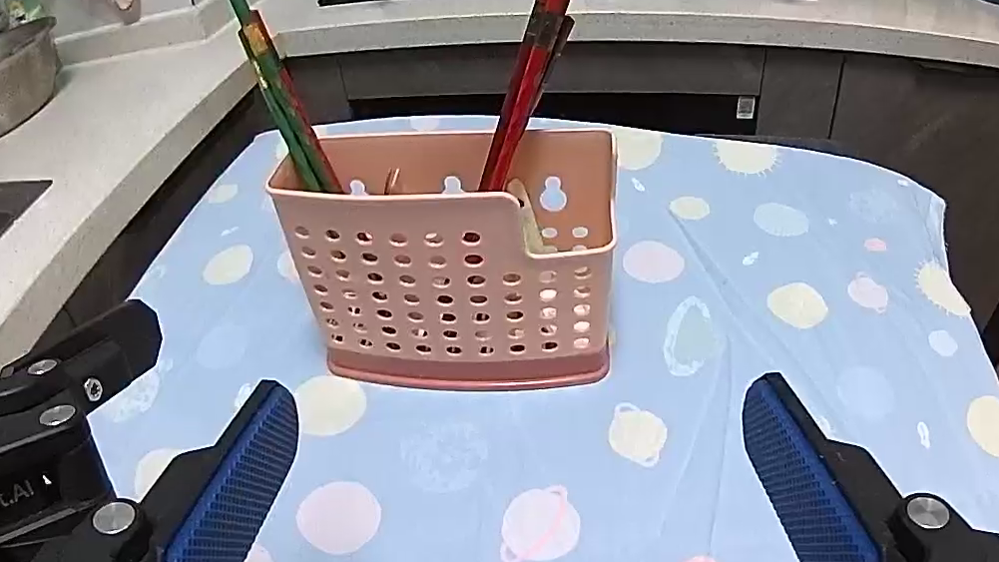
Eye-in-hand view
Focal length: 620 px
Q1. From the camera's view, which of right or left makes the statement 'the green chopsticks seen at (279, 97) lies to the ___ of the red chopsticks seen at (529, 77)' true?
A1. Left.

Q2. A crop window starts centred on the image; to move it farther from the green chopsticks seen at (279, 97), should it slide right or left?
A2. Right.

